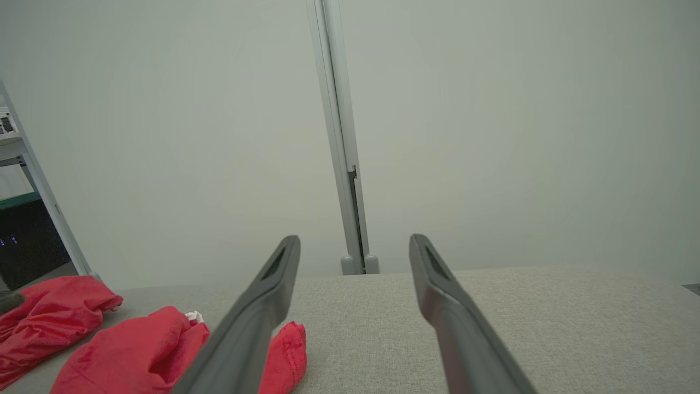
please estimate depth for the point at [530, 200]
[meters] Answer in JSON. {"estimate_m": 0.665}
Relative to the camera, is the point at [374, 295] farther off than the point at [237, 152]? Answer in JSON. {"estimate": false}
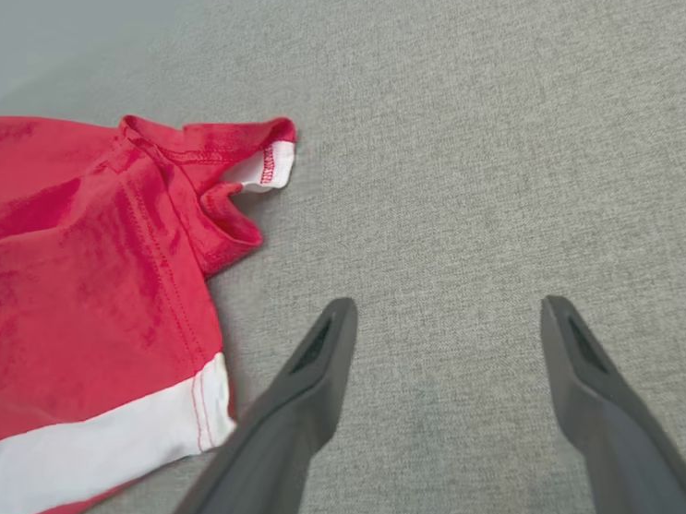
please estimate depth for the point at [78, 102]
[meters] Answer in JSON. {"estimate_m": 0.362}
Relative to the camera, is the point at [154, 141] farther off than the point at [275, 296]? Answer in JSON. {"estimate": true}
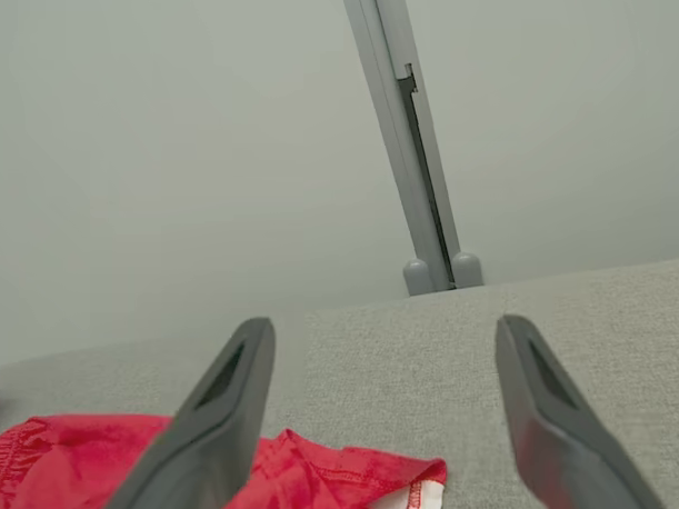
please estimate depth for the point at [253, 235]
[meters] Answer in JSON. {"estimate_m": 0.817}
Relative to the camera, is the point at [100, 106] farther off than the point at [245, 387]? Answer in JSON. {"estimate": true}
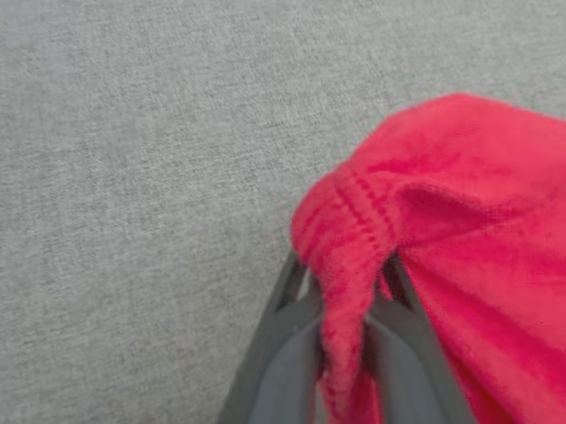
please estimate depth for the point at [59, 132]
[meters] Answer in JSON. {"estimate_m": 0.177}
